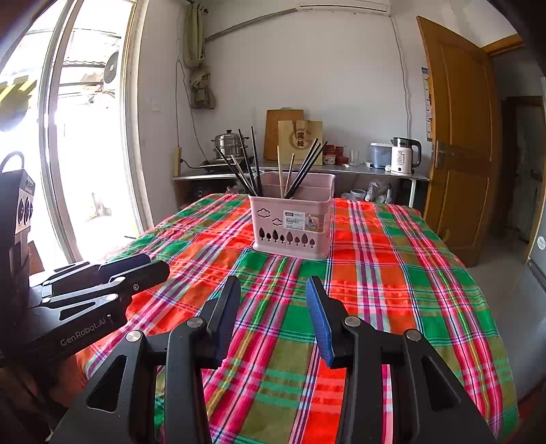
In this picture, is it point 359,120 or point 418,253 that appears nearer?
point 418,253

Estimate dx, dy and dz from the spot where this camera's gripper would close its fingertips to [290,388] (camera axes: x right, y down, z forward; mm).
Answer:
(18, 120, 34)

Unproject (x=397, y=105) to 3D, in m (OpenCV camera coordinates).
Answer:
(1.023, -1.003, 1.259)

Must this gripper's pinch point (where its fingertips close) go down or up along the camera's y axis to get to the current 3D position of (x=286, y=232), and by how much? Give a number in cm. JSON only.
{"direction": "up", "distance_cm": 3.1}

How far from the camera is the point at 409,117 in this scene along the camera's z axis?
1266 millimetres

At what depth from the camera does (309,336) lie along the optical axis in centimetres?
22.5

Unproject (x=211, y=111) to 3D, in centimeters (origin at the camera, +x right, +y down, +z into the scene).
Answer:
(-55.2, -109.1, 167.5)

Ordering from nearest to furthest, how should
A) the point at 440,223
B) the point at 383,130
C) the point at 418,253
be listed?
1. the point at 418,253
2. the point at 440,223
3. the point at 383,130

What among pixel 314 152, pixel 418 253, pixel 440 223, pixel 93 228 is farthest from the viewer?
pixel 93 228

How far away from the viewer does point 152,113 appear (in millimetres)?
1167

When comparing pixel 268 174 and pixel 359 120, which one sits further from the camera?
pixel 359 120

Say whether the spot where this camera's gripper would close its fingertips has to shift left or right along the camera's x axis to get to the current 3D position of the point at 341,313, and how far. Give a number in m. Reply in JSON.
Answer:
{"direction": "right", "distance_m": 0.030}

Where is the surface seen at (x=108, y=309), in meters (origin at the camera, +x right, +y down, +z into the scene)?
(-0.089, 0.044, 0.083)

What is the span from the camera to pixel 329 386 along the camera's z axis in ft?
0.524

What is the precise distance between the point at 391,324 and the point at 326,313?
20.7 cm

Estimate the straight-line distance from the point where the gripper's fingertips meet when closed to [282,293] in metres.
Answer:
0.180

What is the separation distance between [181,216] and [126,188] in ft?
3.479

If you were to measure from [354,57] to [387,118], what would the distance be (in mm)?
591

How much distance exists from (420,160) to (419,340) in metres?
1.369

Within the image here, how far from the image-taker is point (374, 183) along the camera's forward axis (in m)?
1.366

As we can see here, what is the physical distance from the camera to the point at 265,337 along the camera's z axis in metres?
0.226

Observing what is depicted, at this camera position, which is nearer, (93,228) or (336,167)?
(336,167)

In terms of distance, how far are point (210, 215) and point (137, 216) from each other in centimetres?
110.6

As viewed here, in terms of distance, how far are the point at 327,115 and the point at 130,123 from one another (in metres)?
1.493

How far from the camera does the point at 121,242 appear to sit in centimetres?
191.5

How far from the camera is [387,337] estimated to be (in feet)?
0.222

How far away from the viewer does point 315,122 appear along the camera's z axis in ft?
4.227
